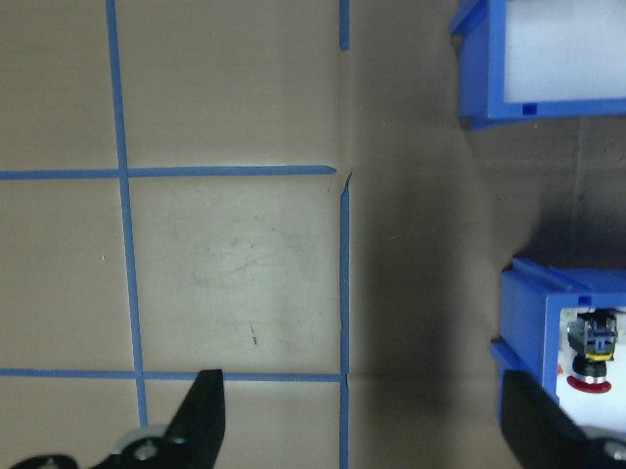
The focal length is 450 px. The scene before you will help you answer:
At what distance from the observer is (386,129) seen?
1.508 ft

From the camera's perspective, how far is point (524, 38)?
0.422 meters

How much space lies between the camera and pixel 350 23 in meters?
0.445

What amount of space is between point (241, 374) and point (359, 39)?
38.2 cm

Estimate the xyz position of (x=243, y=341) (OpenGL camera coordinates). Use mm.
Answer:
(-83, -120, -509)

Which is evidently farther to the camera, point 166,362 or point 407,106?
point 166,362

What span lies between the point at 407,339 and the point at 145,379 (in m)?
0.304

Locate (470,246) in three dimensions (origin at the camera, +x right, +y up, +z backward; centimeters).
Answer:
(16.1, -1.2, -47.4)

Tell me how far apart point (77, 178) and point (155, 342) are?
0.657 ft

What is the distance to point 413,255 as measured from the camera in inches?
18.89

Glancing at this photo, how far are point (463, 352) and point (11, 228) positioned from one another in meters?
0.519

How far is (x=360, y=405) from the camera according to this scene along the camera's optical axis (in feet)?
1.682

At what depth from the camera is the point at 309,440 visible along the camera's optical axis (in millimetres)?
524

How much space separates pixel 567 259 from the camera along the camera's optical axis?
1.541 feet

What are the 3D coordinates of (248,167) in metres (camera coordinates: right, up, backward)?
(-0.072, 0.071, -0.475)

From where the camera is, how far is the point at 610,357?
1.374 ft

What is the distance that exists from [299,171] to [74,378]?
0.360 m

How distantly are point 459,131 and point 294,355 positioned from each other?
11.69 inches

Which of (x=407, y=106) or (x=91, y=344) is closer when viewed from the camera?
(x=407, y=106)

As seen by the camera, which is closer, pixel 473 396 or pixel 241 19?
pixel 241 19

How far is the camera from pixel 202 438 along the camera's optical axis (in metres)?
0.120
